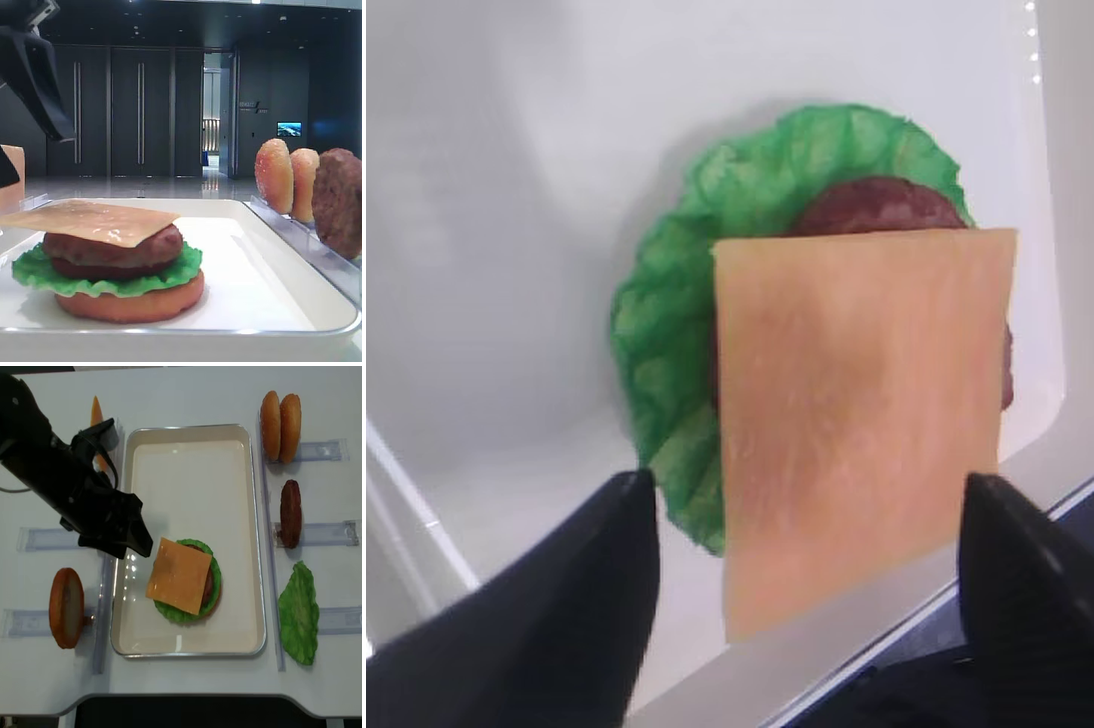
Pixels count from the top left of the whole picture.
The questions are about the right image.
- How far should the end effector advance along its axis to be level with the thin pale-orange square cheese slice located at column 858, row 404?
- around 4.3 centimetres
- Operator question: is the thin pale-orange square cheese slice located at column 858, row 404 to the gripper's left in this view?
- no
